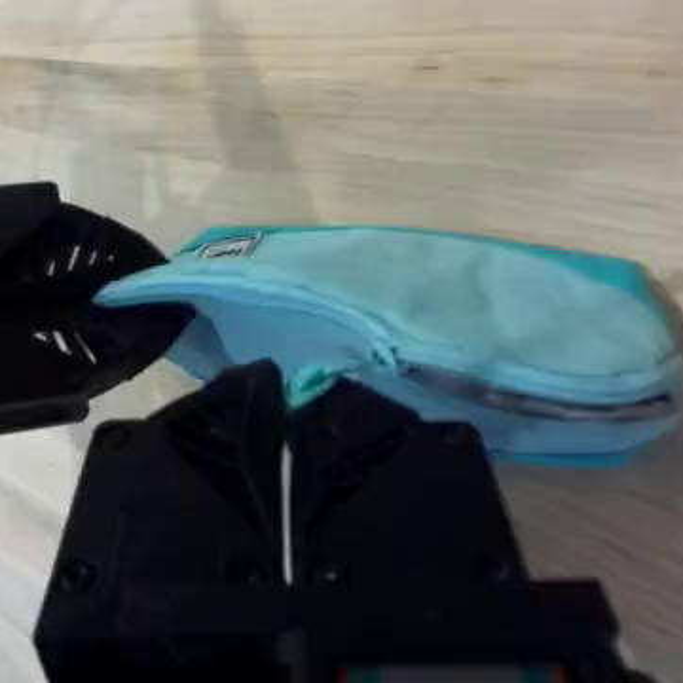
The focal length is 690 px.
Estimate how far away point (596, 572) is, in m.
0.26
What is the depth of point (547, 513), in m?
0.27
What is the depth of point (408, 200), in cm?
30.5
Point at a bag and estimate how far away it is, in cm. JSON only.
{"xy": [509, 334], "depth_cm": 21.6}
